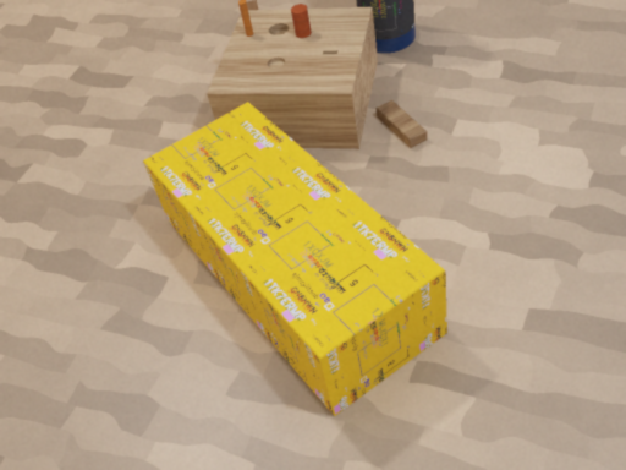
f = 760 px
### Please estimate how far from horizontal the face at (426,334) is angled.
90 degrees

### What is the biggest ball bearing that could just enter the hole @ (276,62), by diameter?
1.5 cm

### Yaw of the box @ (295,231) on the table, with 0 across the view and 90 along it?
54 degrees

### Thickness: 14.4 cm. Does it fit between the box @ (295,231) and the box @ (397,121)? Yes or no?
No

